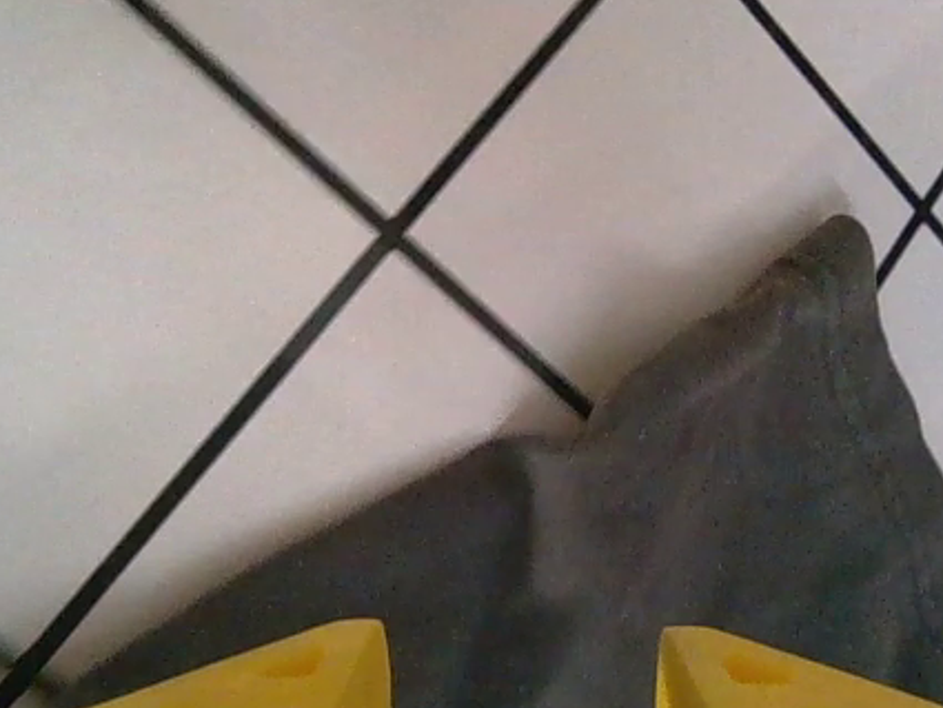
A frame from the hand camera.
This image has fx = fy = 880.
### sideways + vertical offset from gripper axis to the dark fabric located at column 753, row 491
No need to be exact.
Right 5 cm; down 5 cm.

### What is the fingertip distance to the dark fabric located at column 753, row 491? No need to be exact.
12 cm.

